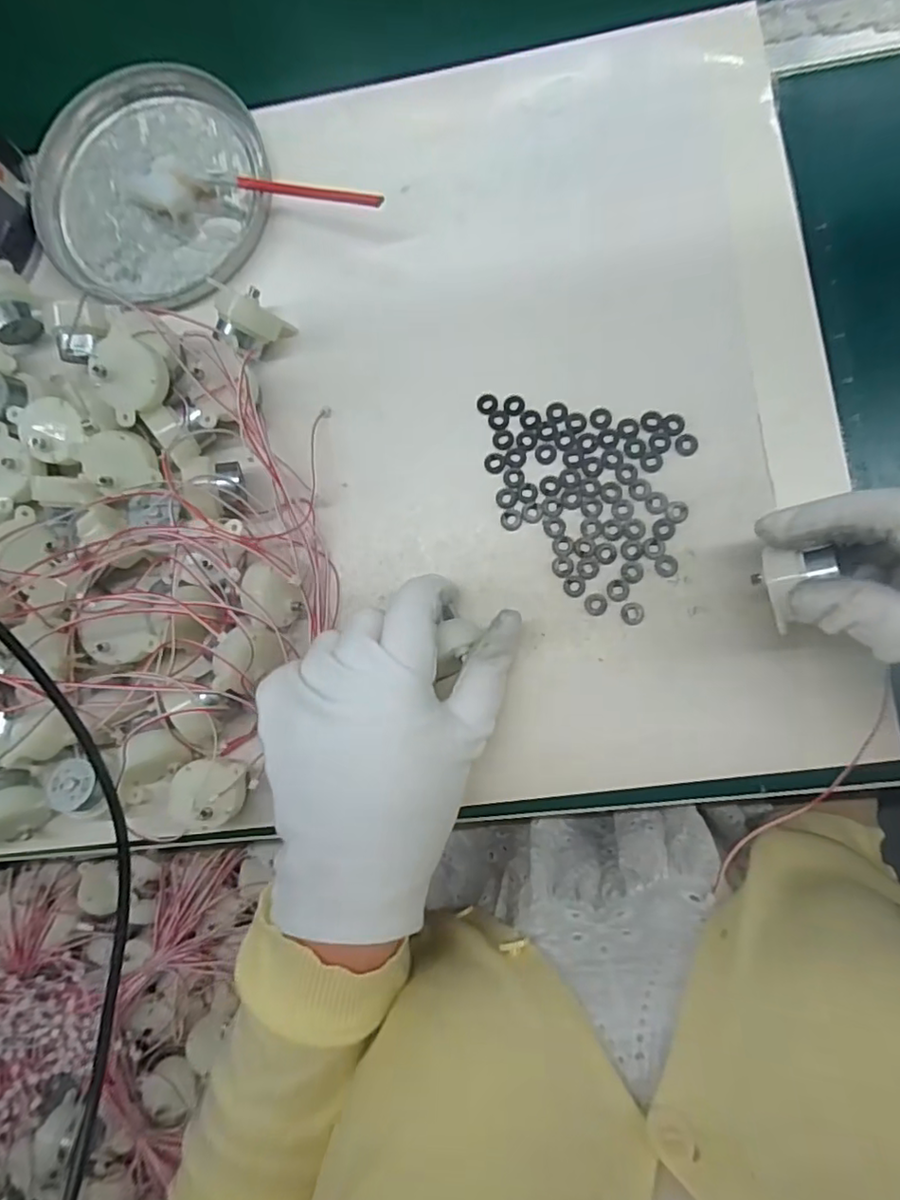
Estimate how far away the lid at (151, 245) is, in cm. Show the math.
Endpoints: (150, 63), (150, 308)
True span ~ 13.5 cm
Span in pixels = 308 - 63 = 245 px
Focal length ~ 590 px
Distance from the camera = focal length * true span / span in pixels = 590 * 13.5 / 245 = 32.5 cm
